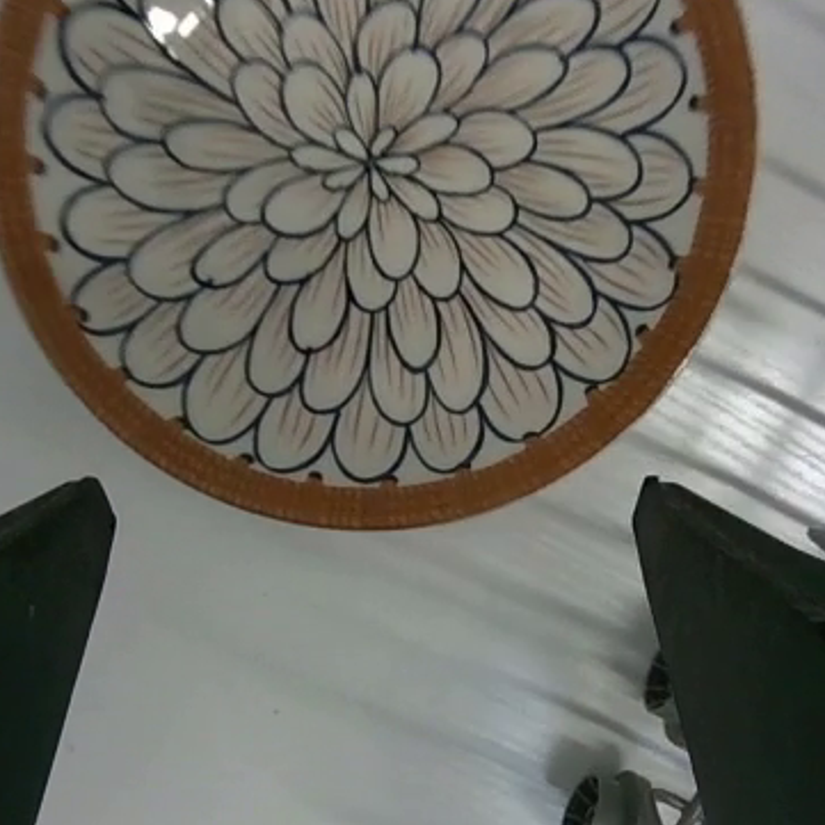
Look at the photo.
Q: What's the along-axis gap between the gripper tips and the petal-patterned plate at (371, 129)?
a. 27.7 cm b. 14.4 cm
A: b.
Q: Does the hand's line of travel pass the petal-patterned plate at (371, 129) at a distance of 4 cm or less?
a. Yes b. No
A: a.
